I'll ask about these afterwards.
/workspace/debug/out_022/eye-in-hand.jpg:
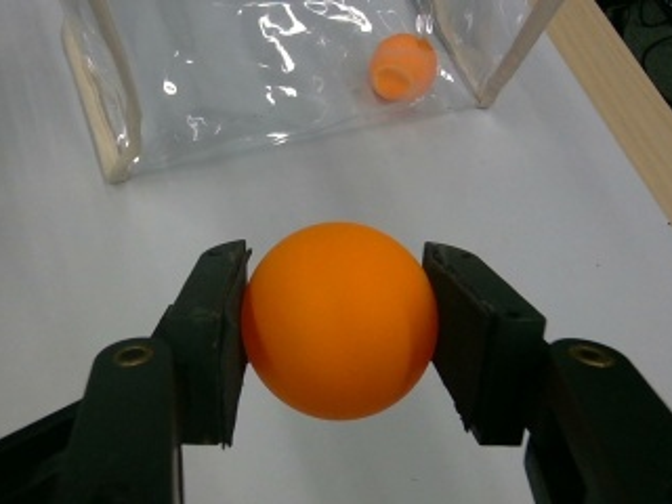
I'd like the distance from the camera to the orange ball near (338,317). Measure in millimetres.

67

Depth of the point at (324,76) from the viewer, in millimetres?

293

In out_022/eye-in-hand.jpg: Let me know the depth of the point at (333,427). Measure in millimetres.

222

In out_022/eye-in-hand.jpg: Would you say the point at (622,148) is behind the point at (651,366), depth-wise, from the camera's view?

yes

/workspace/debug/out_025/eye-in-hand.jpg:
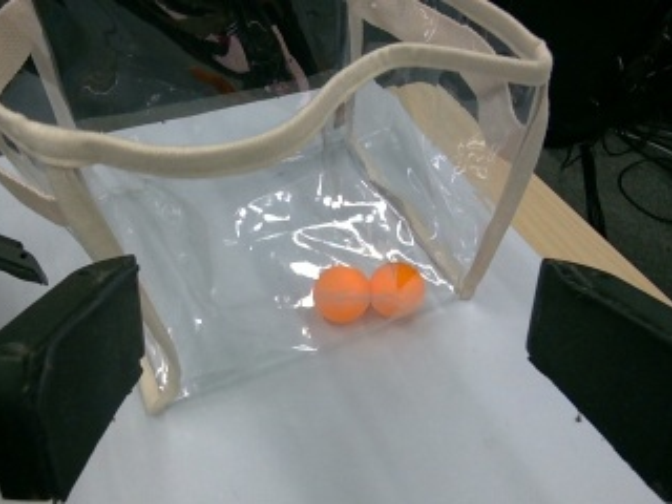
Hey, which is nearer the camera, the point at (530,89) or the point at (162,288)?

point at (530,89)

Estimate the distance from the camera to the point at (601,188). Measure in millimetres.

1472

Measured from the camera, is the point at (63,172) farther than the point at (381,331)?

no

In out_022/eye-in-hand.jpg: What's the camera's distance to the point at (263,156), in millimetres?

263

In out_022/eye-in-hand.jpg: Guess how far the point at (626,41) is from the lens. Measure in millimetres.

1396

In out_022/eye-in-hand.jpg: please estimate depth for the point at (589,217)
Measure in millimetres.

306

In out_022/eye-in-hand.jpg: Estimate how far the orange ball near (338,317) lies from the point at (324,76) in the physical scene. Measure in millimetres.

257

